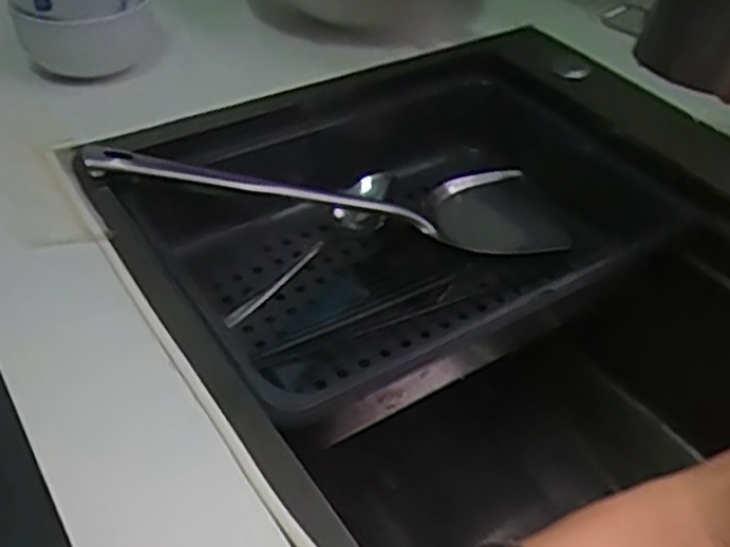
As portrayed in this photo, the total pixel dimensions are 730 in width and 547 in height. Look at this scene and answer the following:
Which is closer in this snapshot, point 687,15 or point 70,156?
point 687,15

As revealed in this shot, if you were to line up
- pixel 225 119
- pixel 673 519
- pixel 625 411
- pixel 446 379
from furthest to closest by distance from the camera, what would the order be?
pixel 625 411 > pixel 225 119 > pixel 446 379 > pixel 673 519

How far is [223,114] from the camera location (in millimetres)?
539

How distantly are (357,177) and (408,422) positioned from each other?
0.191 metres

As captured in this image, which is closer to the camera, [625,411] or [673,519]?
[673,519]

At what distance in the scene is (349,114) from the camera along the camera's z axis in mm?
585

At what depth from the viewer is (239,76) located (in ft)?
2.187

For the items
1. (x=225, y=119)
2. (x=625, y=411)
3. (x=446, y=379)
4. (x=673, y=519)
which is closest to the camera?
(x=673, y=519)

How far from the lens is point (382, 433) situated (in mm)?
554

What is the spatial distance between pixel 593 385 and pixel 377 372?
260mm

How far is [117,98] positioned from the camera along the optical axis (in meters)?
0.570

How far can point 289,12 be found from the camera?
656 mm

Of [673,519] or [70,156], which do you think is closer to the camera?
[673,519]

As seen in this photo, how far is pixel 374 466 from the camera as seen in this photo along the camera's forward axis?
1.856ft

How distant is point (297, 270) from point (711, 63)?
0.323 m

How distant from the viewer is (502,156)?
2.144ft

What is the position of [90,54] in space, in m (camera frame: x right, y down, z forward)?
(-0.190, -0.152, 0.535)

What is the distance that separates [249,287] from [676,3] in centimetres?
33.9

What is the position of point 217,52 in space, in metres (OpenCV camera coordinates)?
(-0.122, -0.182, 0.634)

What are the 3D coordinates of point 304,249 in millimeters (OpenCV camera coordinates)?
(-44, -18, 568)

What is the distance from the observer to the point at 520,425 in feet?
1.954

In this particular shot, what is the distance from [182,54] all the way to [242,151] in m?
0.101

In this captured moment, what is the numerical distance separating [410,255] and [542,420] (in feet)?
0.565
